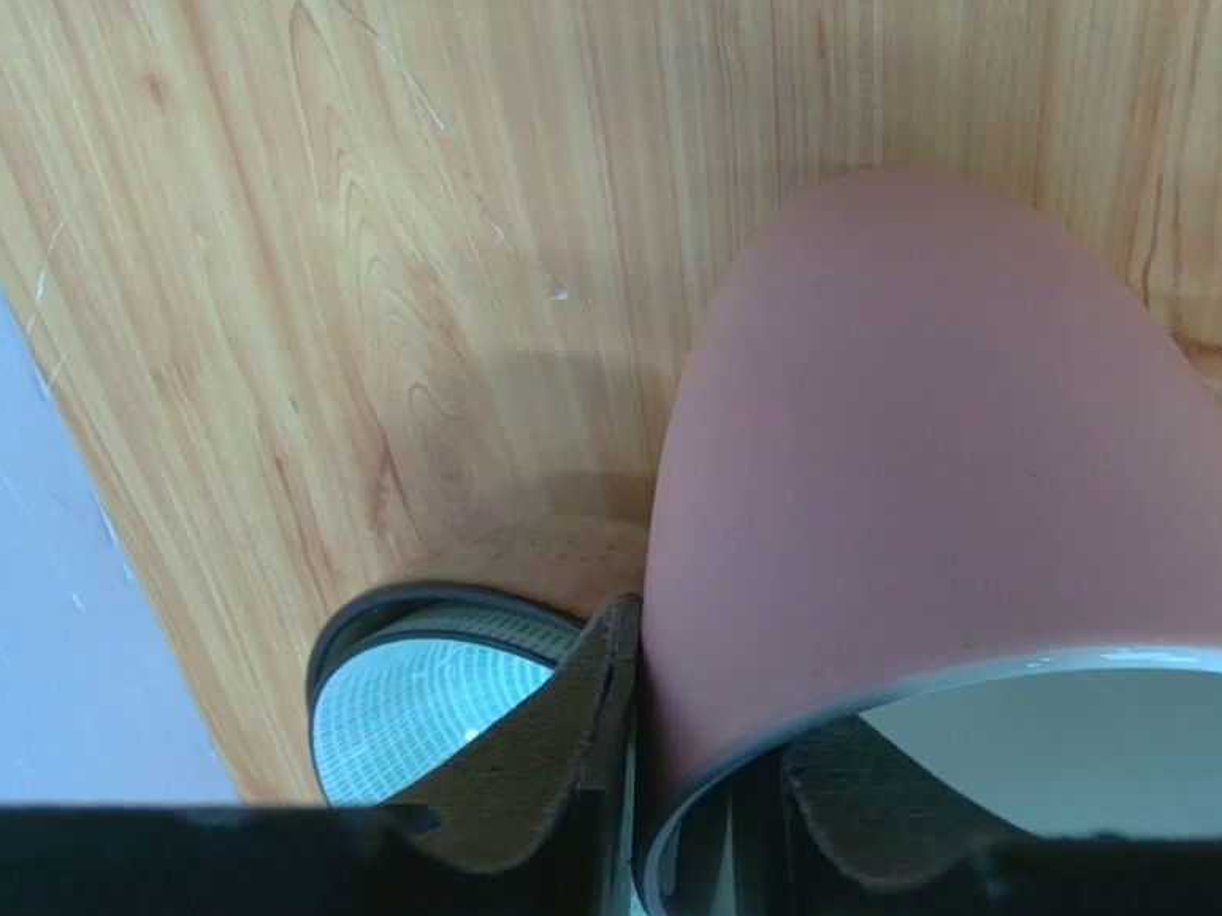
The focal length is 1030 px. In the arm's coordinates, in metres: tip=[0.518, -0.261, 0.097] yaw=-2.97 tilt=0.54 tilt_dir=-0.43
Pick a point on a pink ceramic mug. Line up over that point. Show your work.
Pink ceramic mug: pixel (988, 539)
Where the gripper would land: (867, 405)
Offset right in the picture ≈ 0.041 m
Offset up in the picture ≈ 0.041 m, after correcting for the viewing angle (in raw pixels, the point is below the landing spot)
Picture right, in the arm's axes = (cos(yaw), sin(yaw)) = (cos(-2.97), sin(-2.97)) = (-0.985, -0.171)
Picture up, in the arm's axes = (-sin(yaw), cos(yaw)) = (0.171, -0.985)
Move = offset right * picture right + offset up * picture up = 0.041 * (-0.985, -0.171) + 0.041 * (0.171, -0.985) = (-0.033, -0.047) m
Target = tip + move = (0.518, -0.261) + (-0.033, -0.047) = (0.485, -0.308) m
Distance to move = sqrt((-0.033)^2 + (-0.047)^2) = 0.057 m
Already lined up (within 0.02 m)? 0.057 >= 0.02, so no
